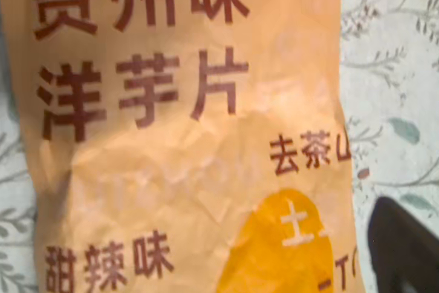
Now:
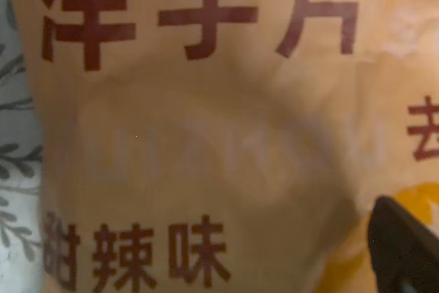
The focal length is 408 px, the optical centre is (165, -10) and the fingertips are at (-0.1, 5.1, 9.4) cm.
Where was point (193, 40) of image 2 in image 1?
[140, 115]
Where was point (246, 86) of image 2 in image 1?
[175, 140]
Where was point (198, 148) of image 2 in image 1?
[148, 185]
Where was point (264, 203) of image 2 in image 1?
[191, 216]
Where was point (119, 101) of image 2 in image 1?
[97, 160]
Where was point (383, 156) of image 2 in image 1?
[258, 175]
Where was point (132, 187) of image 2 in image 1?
[108, 217]
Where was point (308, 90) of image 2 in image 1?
[211, 139]
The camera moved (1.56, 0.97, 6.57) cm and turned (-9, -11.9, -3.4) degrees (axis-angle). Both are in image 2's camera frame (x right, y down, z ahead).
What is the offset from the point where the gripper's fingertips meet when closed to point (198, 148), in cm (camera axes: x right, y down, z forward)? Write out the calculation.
Match in image 1: (148, 185)
Lens distortion: small, but non-square pixels can throw off triangulation
Depth by eye ≈ 9.8 cm
Right of the camera ≈ 0.8 cm
Down from the camera ≈ 3.5 cm
Offset = (right, down, depth) - fingertips = (0.8, 3.5, 9.8) - (-0.1, 5.1, 9.4) = (0.9, -1.6, 0.4) cm
Is that point where the fingertips would close? maybe
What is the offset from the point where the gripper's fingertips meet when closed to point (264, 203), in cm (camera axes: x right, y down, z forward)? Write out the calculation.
Match in image 1: (191, 216)
Lens distortion: small, but non-square pixels can throw off triangulation
Depth by eye ≈ 10.0 cm
Right of the camera ≈ 2.4 cm
Down from the camera ≈ 4.9 cm
Offset = (right, down, depth) - fingertips = (2.4, 4.9, 10.0) - (-0.1, 5.1, 9.4) = (2.5, -0.2, 0.6) cm
Is that point where the fingertips would close? maybe
